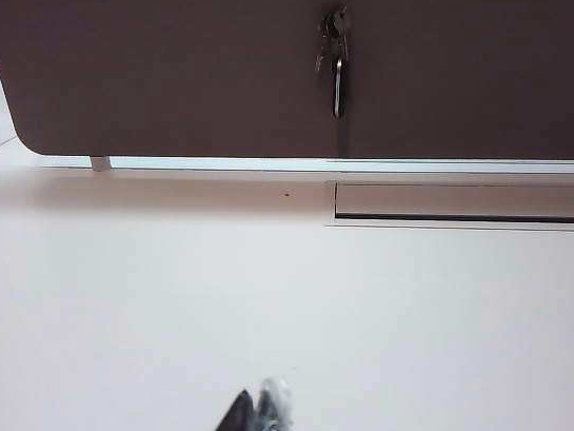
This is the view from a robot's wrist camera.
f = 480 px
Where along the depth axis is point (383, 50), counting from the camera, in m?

0.544 m

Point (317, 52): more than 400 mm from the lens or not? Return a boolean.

true

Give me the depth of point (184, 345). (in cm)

34.8 cm

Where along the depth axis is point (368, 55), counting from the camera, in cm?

54.8 cm

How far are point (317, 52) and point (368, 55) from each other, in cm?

5.8 cm

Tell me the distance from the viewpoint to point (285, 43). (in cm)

55.2 cm

